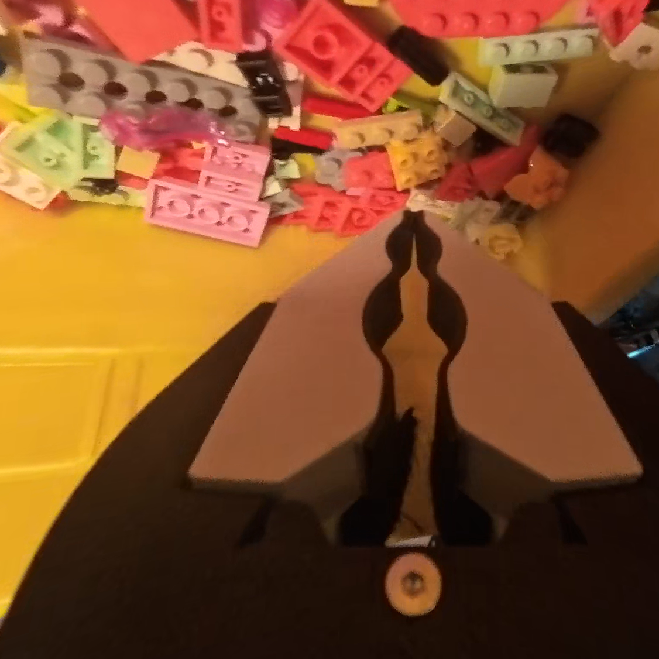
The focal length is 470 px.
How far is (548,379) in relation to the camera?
0.248 ft

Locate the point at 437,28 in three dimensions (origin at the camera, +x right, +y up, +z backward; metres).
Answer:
(0.026, 0.072, -0.101)

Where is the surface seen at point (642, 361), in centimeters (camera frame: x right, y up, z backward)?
(146.2, -14.7, -198.1)

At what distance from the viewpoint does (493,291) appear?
0.094 meters

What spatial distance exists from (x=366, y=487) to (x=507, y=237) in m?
0.124

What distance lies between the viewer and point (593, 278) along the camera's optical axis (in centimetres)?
13.9

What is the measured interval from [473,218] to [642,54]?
0.074 m

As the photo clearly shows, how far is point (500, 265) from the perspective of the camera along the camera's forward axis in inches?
3.94

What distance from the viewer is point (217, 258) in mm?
157

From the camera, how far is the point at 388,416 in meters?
0.075

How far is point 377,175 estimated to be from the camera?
0.141m

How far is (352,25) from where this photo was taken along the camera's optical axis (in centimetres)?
9.8

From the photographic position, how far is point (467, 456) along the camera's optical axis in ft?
0.233

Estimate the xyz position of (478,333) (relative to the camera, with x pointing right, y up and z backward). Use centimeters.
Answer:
(2.9, 0.0, -8.6)
